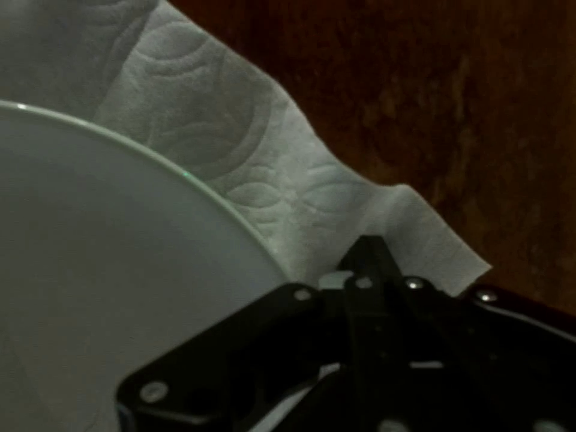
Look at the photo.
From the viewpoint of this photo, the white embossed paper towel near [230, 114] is 5.8 inches away.
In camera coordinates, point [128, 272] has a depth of 6.5 inches.
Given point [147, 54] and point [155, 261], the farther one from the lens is point [155, 261].
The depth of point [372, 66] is 5.7 inches.
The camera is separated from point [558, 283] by 7.1 inches.
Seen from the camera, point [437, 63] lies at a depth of 5.7 inches.
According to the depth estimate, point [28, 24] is 5.3 inches from the camera.
